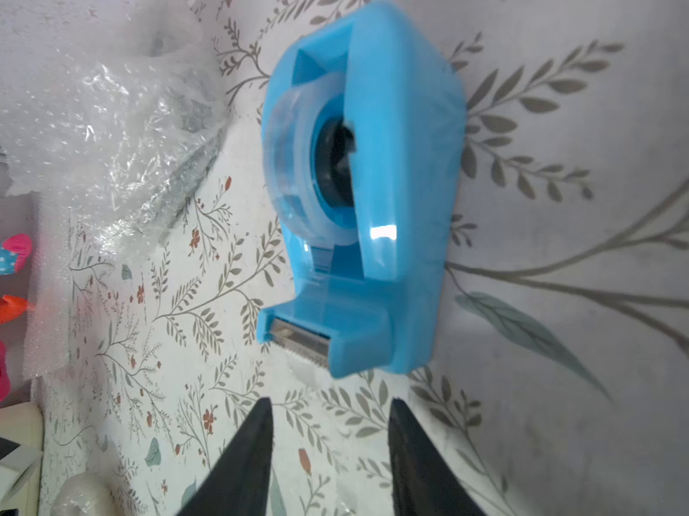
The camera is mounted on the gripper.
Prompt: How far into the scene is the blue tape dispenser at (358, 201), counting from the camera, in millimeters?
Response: 79 mm

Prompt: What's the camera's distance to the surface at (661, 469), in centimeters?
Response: 7.1 cm

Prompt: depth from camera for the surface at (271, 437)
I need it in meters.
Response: 0.097 m

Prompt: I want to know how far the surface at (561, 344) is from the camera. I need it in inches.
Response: 3.2 in

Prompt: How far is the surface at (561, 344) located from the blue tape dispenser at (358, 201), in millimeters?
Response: 66 mm

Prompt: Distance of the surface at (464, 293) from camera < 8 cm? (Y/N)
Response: N

